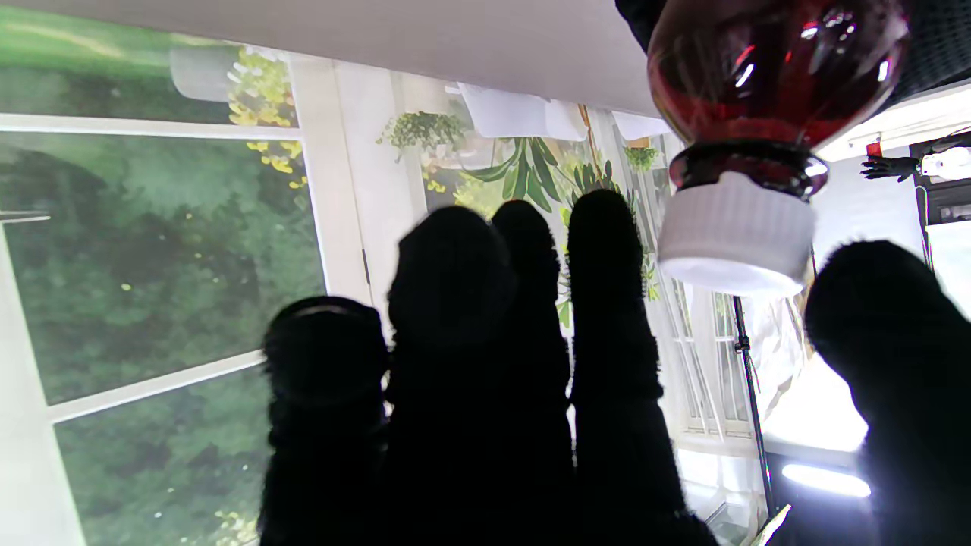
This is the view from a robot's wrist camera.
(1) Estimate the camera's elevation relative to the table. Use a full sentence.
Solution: The camera is 9.5 in above the table.
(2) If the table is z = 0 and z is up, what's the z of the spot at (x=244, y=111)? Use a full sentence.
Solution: Relative to the table, the height of the spot at (x=244, y=111) is 2.4 in.
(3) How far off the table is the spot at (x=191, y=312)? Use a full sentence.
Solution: Measured up from the table, the spot at (x=191, y=312) is at 9.4 in.
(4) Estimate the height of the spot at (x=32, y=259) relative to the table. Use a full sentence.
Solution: Measured up from the table, the spot at (x=32, y=259) is at 7.1 in.
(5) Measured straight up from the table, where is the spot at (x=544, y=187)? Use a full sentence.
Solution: Relative to the table, the height of the spot at (x=544, y=187) is 5.4 in.
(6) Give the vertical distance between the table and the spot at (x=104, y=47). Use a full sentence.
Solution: The spot at (x=104, y=47) is 0.8 in above the table.
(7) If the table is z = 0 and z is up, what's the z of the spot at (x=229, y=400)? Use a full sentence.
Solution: The spot at (x=229, y=400) is 12.7 in above the table.
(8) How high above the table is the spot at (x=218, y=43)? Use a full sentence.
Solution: Relative to the table, the height of the spot at (x=218, y=43) is 0.0 in.
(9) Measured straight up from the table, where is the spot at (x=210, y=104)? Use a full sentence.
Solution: The spot at (x=210, y=104) is 2.2 in above the table.
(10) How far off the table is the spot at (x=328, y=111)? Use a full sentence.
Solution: Relative to the table, the height of the spot at (x=328, y=111) is 2.1 in.
